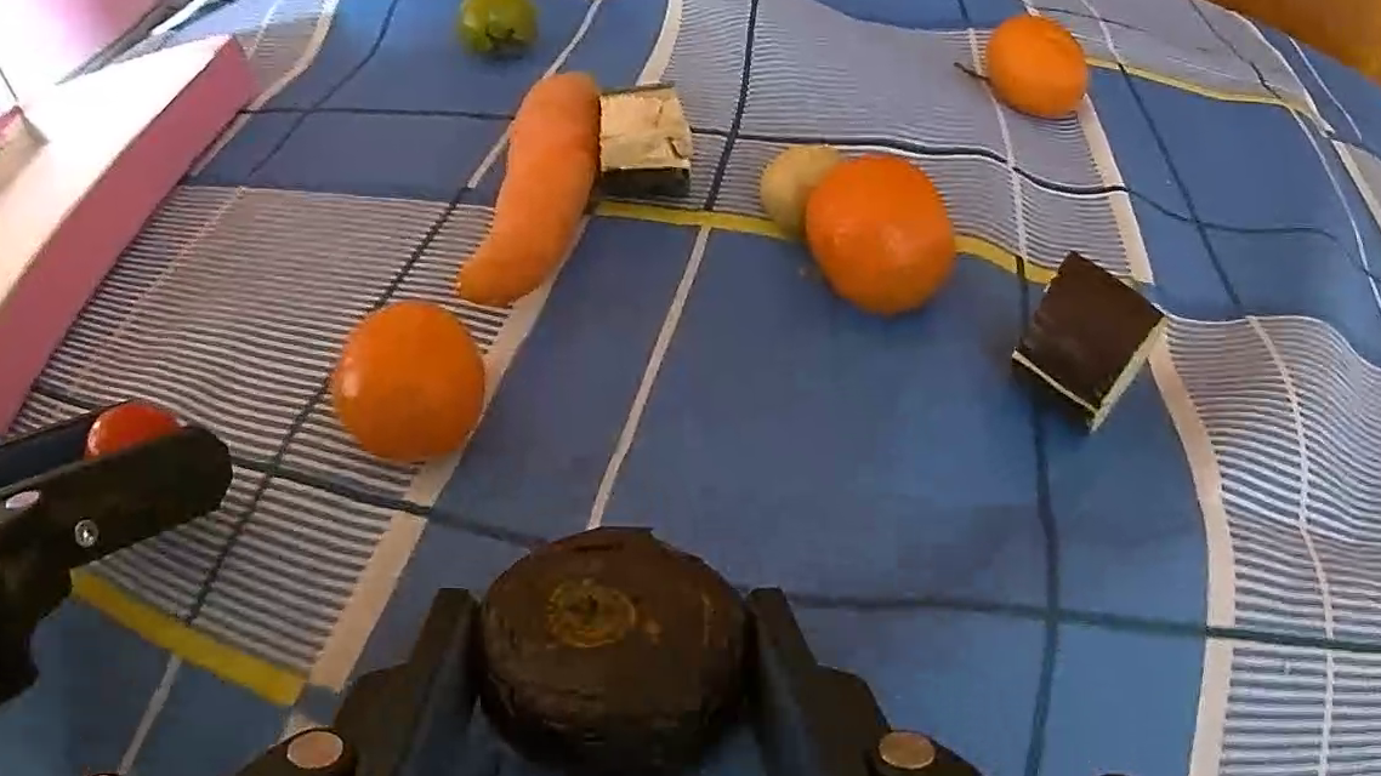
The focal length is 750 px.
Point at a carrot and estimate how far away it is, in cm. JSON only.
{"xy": [538, 186], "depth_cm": 19.5}
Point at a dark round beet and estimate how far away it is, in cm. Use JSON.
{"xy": [611, 672], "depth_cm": 9.9}
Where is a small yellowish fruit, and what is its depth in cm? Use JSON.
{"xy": [794, 183], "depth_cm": 18.9}
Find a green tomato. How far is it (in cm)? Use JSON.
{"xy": [499, 18], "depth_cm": 26.9}
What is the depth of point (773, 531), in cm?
14.4
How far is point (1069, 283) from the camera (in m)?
0.139
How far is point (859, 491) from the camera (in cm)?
14.7
